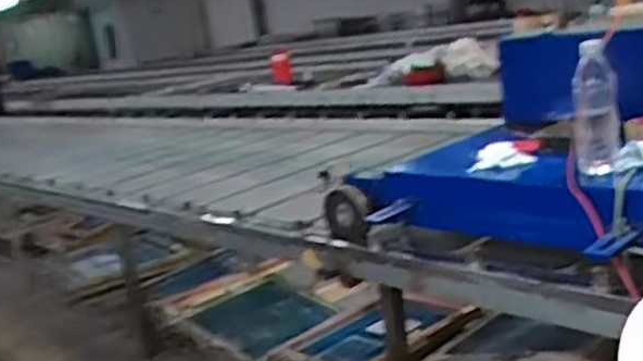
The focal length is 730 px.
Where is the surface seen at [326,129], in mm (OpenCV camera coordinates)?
(15, -155, 2225)

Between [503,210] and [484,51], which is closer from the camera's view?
[503,210]

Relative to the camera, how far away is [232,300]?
2.17m

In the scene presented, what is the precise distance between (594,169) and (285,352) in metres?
1.04

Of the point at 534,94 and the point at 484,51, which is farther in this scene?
the point at 484,51

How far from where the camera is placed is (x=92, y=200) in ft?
6.96

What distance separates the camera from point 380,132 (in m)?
2.08

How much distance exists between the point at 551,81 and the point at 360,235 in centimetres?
47.2

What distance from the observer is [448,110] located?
88.87 inches

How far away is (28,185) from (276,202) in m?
1.13

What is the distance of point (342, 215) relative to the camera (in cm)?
131.0

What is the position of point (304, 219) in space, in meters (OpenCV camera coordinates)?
(-0.034, 0.077, 1.458)

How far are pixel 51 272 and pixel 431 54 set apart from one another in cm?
164.2

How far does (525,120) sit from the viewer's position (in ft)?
4.48

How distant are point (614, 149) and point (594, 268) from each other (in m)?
0.21

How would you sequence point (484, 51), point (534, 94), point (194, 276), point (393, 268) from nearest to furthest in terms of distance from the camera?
point (393, 268) → point (534, 94) → point (194, 276) → point (484, 51)

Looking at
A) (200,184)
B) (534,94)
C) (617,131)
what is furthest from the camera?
(200,184)

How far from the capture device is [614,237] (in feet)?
3.09

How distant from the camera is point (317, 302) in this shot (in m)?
2.10

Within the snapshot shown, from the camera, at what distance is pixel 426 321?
5.926ft

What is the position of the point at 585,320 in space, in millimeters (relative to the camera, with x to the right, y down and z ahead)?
(359, 190, 985)

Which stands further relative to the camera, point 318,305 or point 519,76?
point 318,305

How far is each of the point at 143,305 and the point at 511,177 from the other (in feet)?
4.97
